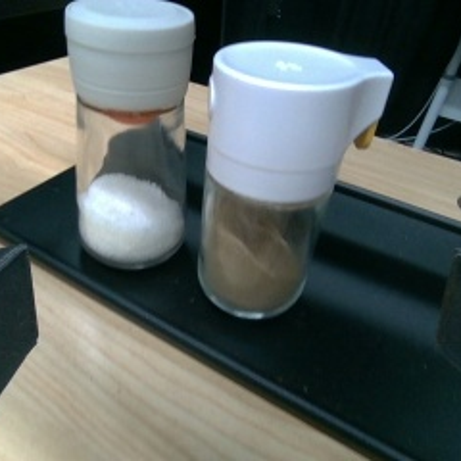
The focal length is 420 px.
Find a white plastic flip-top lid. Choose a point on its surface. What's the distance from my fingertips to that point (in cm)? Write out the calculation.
Where the fingertips would meet: at (230, 254), depth ≈ 11.2 cm
White plastic flip-top lid: at (131, 35), depth ≈ 16.5 cm
Forward = object depth − fingertip depth = 16.5 − 11.2 = 5.3 cm
Right of the fingertips ≈ -3.5 cm
Down from the fingertips ≈ -8.4 cm
Total distance = √(forward² + right² + down²) = √(5.3² + (-3.5)² + (-8.4)²) = 10.5 cm
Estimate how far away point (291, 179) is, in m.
0.164
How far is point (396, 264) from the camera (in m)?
0.269
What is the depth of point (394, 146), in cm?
43.8
